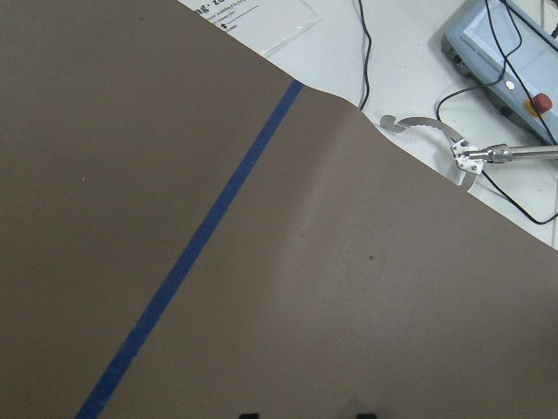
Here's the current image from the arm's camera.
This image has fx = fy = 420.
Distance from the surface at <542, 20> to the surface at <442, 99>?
about 39 centimetres
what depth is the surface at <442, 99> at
about 60 centimetres
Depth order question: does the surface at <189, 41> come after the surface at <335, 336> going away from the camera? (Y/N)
Y
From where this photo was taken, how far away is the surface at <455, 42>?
about 62 centimetres
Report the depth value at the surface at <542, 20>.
about 79 centimetres
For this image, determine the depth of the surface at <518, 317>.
about 35 centimetres
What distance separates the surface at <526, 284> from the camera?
about 37 centimetres
